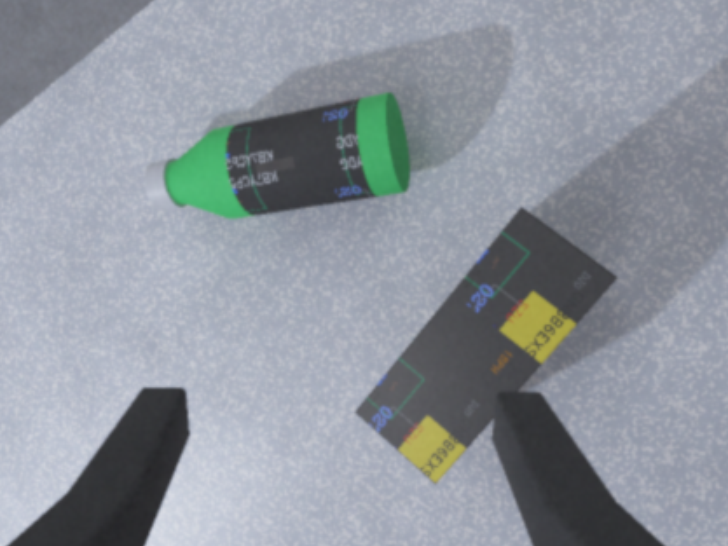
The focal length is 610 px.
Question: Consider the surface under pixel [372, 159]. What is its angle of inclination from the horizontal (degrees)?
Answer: 24 degrees

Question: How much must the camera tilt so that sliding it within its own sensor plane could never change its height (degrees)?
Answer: 16 degrees

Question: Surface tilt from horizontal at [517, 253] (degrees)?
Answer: 0 degrees

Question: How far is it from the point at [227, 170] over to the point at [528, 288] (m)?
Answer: 0.168 metres

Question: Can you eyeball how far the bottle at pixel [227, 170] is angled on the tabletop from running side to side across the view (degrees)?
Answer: 7 degrees

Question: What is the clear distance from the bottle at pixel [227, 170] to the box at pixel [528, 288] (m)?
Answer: 0.055 metres

